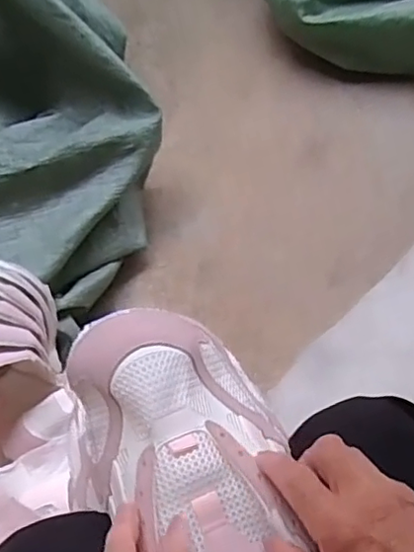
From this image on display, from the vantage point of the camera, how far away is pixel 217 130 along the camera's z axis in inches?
44.53

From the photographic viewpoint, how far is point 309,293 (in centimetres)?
95.3

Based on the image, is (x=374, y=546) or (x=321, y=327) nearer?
(x=374, y=546)

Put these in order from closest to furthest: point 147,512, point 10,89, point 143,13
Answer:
point 147,512, point 10,89, point 143,13

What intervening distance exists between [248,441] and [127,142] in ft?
2.09

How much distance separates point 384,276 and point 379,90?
40.9 centimetres

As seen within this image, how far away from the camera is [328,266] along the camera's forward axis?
3.173 ft

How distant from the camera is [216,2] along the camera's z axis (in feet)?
4.42

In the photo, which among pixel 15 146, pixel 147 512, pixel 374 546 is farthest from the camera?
pixel 15 146

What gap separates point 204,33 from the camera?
1299mm

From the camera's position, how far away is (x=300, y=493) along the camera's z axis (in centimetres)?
29.9

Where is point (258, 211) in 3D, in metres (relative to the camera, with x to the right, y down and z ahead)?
(0.089, -0.100, 1.022)

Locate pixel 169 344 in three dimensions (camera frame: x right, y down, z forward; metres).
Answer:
(-0.022, 0.043, 0.367)

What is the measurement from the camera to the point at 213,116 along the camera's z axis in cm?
115.2

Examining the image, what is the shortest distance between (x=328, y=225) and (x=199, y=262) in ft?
0.72

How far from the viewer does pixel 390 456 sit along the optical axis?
39.3 cm

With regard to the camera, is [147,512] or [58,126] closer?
[147,512]

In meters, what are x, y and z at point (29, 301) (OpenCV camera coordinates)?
(-0.198, 0.034, 0.717)

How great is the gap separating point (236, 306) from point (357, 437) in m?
0.56

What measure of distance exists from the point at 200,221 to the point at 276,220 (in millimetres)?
125

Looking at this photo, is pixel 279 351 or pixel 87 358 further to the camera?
pixel 279 351

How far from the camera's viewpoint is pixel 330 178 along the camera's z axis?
1042mm

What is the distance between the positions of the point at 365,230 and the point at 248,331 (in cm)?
25.8
